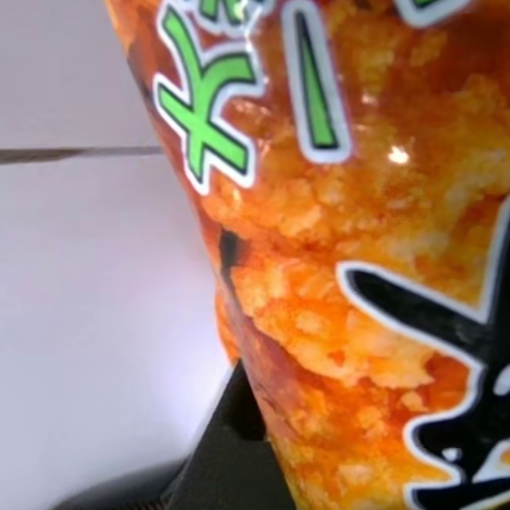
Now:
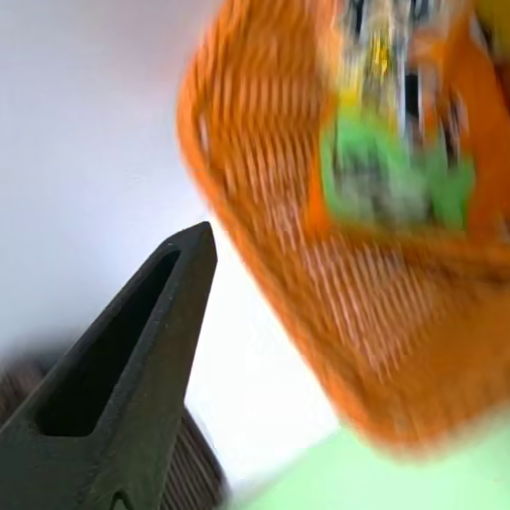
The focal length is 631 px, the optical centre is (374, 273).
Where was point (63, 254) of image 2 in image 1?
[106, 424]
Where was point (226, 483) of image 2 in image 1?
out of view
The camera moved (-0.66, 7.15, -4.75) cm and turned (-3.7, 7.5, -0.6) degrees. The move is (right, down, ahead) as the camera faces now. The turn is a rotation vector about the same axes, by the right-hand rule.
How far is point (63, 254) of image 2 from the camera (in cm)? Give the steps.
Match in image 1: (106, 424)
Lens distortion: small
With the camera's turn undone = (106, 424) rotated by (3.7, -7.5, 0.6) degrees = (5, 387)
Disparity in y = 387 - 254 = 133 px
Pixels from centre = 387 - 273 = 114 px
Depth = (focal length * move down - pixels from centre * move ahead) / disparity = (631 * 7.15 - 114 * (-4.75)) / 133 = (4511.65 - (-541.5)) / 133 = 5053.15 / 133 = 38.0 cm
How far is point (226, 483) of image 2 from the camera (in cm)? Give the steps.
Match in image 1: out of view, so can't triangulate
Depth by eye ≈ 47.6 cm
